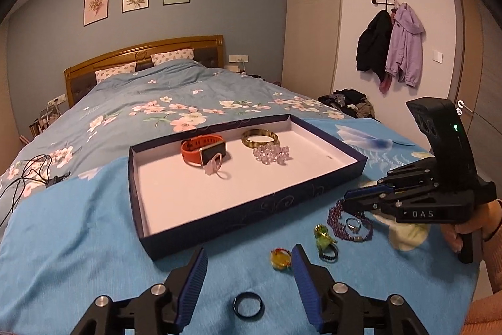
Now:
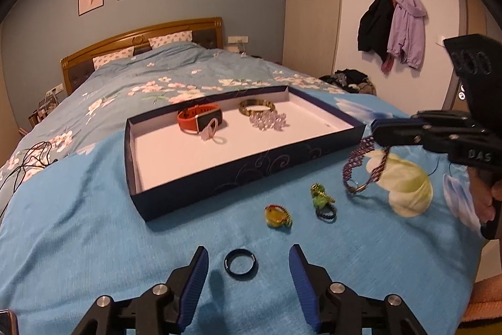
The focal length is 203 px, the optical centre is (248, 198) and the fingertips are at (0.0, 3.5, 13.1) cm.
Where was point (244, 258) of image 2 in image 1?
[251, 300]
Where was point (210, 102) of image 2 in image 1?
[213, 132]
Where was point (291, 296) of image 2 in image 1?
out of view
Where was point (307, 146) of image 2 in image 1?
[311, 185]
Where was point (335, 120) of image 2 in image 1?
[337, 152]
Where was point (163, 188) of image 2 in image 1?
[171, 232]
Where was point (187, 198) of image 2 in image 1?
[195, 240]
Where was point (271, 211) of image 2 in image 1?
[276, 255]
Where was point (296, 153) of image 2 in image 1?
[299, 190]
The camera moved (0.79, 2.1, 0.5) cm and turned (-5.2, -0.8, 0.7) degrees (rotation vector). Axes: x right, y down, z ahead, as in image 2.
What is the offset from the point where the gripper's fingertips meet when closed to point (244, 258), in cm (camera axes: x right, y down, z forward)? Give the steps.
Match in image 1: (251, 300)
Lens distortion: too large to triangulate
Depth by eye ≈ 13.9 cm
Right of the camera ≈ -0.3 cm
Down from the camera ≈ 4.3 cm
From the fingertips = (right, down, depth) − fingertips = (-0.3, 4.3, 13.9) − (0.0, 3.5, 13.1) = (-0.3, 0.8, 0.8) cm
Between the fingers? maybe
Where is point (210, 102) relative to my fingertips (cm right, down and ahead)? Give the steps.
Match in image 1: (213, 132)
Lens distortion: too large to triangulate
Depth by eye ≈ 29.8 cm
Right of the camera ≈ -6.2 cm
Down from the camera ≈ -15.6 cm
From the fingertips = (right, down, depth) − fingertips = (-6.2, -15.6, 29.8) − (0.0, 3.5, 13.1) = (-6.2, -19.1, 16.7) cm
Between the fingers? no
